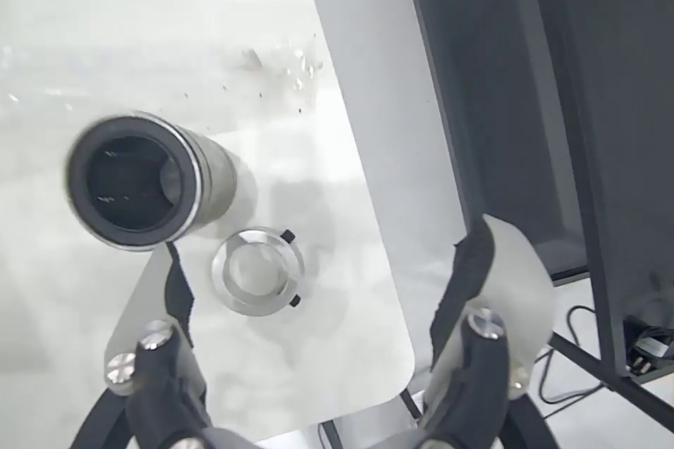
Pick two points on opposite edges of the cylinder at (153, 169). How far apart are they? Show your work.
True size ~ 5.0 cm
Edges: (122, 248), (172, 124)
Apparent size = sqrt((172 - 122)**2 + (248 - 124)**2) = 134 px
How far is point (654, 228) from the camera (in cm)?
41.0
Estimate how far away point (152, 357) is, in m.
0.079
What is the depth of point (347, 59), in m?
0.758
